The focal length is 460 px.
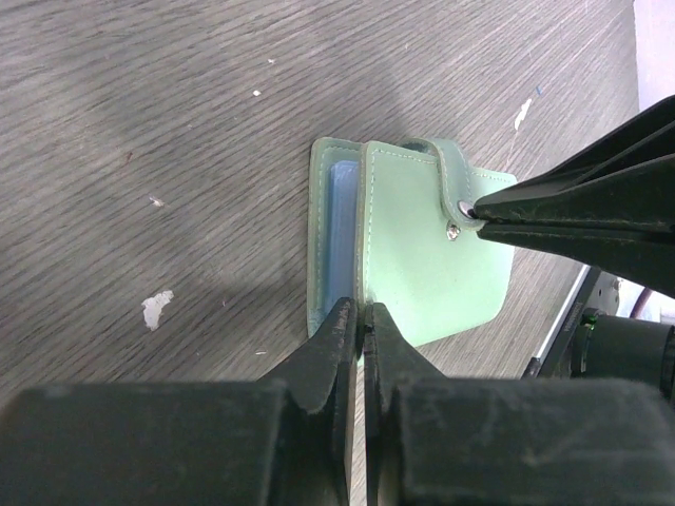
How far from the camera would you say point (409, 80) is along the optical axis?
0.611ft

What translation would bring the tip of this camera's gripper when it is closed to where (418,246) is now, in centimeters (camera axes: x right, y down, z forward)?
(2.2, -2.1, 0.9)

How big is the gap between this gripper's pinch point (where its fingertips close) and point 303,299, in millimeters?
19

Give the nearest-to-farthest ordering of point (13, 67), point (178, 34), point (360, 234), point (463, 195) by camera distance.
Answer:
point (13, 67)
point (178, 34)
point (360, 234)
point (463, 195)

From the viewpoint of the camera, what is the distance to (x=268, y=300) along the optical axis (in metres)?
0.145

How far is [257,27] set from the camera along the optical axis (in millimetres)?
135

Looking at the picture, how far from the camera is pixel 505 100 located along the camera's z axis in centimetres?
24.7

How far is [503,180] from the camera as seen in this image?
199mm

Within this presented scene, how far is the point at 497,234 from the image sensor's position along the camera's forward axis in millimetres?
160

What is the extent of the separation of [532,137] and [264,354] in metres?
0.221

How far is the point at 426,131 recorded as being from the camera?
198 millimetres

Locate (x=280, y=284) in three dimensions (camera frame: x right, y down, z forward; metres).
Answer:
(-0.018, 0.010, 0.148)

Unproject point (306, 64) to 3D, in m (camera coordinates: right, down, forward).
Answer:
(-0.010, -0.061, 0.148)

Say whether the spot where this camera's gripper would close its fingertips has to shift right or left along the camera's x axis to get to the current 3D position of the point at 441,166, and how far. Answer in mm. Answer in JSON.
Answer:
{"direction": "right", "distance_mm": 31}

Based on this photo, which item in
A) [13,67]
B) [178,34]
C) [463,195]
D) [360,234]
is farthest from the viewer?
[463,195]

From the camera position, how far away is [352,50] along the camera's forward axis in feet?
0.533

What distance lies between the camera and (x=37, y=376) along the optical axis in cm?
10.3

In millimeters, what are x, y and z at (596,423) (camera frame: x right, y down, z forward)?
(18, 12, 31)

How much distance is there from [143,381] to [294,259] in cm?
5.7

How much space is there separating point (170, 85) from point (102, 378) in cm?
7.4

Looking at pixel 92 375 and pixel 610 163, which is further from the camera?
pixel 610 163

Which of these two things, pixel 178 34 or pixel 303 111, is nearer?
pixel 178 34

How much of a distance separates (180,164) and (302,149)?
42 millimetres

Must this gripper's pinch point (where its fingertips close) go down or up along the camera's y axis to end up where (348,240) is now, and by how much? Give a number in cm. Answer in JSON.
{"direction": "up", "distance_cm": 2.3}

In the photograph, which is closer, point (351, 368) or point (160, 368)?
point (351, 368)

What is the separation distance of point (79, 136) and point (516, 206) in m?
0.125

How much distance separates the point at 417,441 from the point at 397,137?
0.165 m
